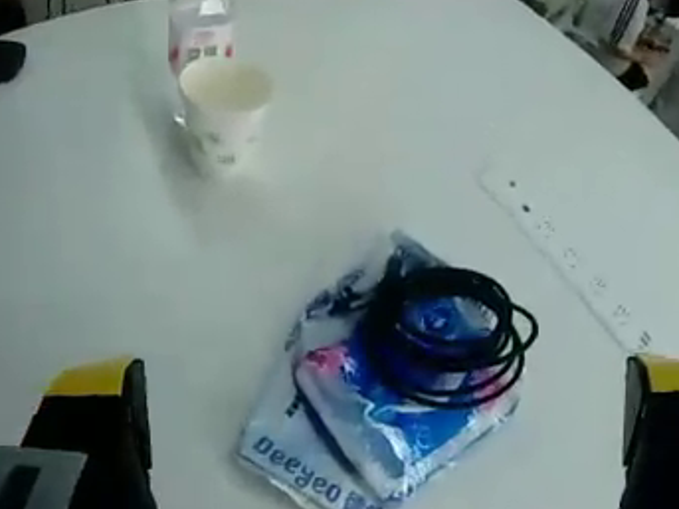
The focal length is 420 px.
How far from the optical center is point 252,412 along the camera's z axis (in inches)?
9.39

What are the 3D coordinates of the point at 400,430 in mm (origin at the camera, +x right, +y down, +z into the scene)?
(33, 104, 228)

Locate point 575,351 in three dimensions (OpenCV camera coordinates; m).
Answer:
(0.204, 0.094, 0.323)

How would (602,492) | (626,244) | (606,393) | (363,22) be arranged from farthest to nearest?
1. (363,22)
2. (626,244)
3. (606,393)
4. (602,492)

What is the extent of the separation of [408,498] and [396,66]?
18.83 inches

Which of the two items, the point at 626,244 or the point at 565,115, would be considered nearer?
the point at 626,244

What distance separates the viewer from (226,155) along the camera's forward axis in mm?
305

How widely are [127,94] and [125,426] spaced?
0.380 metres

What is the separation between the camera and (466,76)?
52.5 centimetres

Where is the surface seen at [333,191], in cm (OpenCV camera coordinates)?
(-0.5, -5.5, 36.0)

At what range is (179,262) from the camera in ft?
0.953

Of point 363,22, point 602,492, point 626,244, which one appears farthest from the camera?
point 363,22

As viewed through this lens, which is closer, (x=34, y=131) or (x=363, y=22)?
(x=34, y=131)

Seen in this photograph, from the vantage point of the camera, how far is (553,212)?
16.27 inches

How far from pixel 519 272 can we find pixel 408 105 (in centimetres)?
22.8

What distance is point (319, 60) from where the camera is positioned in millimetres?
461

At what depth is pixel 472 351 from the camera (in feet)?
0.815

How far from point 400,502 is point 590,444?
17.6cm

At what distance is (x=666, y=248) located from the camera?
43.4 centimetres

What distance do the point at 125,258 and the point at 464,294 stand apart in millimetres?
247

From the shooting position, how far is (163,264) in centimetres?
28.6

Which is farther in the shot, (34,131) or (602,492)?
(34,131)

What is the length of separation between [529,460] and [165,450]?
24.8 centimetres
